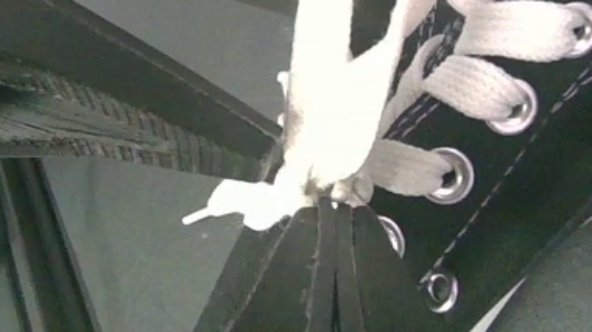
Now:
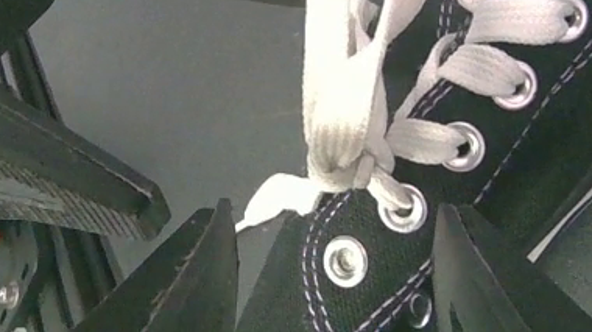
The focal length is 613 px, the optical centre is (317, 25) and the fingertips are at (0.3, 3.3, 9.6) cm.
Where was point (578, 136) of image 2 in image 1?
[579, 163]
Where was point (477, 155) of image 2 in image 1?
[464, 185]
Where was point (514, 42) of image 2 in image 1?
[514, 58]
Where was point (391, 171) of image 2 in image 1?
[368, 200]
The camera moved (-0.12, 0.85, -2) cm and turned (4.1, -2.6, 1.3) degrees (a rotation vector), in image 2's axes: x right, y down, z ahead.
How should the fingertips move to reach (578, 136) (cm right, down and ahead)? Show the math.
Same point in image 1: (579, 163)
Lens distortion: small
Without the rotation = (579, 163) rotated by (-4.1, 2.6, -1.3) degrees = (622, 207)
Disparity in y = 207 - 136 = 71 px
Pixels from centre = 207 - 25 = 182 px
Depth = (focal length · move down - pixels from centre · move ahead) / disparity = (613 · 0.85 - 182 · (-2)) / 71 = (521.05 - (-364)) / 71 = 885.05 / 71 = 12.5 cm
Right of the camera = (x - centre x) · depth / focal length = (578 - 317) · 12.5 / 613 = 5.3 cm
Down from the camera = (y - centre y) · depth / focal length = (136 - 25) · 12.5 / 613 = 2.3 cm
From the fingertips = (right, down, depth) - fingertips = (5.3, 2.3, 12.5) - (0.3, 3.3, 9.6) = (5.0, -1.0, 2.9) cm
Between the fingers? no
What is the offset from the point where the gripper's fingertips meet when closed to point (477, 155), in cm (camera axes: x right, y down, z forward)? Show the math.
Same point in image 1: (464, 185)
Lens distortion: small
Without the rotation = (464, 185) rotated by (-4.1, 2.6, -1.3) degrees = (502, 231)
Disparity in y = 231 - 155 = 76 px
Pixels from centre = 231 - 25 = 206 px
Depth = (focal length · move down - pixels from centre · move ahead) / disparity = (613 · 0.85 - 206 · (-2)) / 76 = (521.05 - (-412)) / 76 = 933.05 / 76 = 12.3 cm
Right of the camera = (x - centre x) · depth / focal length = (477 - 317) · 12.3 / 613 = 3.2 cm
Down from the camera = (y - centre y) · depth / focal length = (155 - 25) · 12.3 / 613 = 2.6 cm
From the fingertips = (right, down, depth) - fingertips = (3.2, 2.6, 12.3) - (0.3, 3.3, 9.6) = (2.9, -0.7, 2.7) cm
Between the fingers? no
